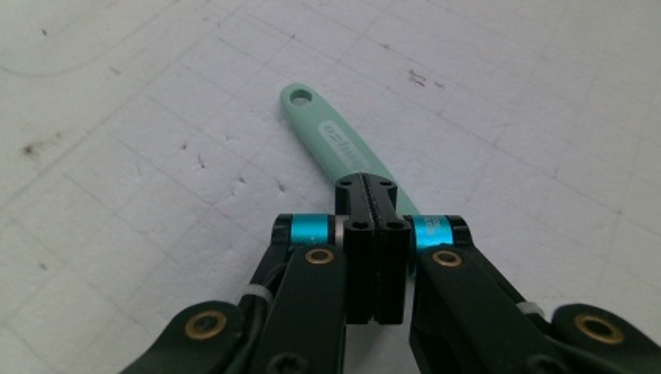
Which is nearer to us in this shot, point (304, 285) or point (33, 144)?
=> point (304, 285)
How far away does point (460, 91) sit from the point where this was shot?
=> 142 millimetres
Which is the closer of the two, point (607, 27) or point (356, 161)?
=> point (356, 161)
How far does point (229, 106) sit from point (607, 27)?
=> 183 millimetres
How far does point (229, 106) lie from the point of view of this shot?
=> 132 millimetres
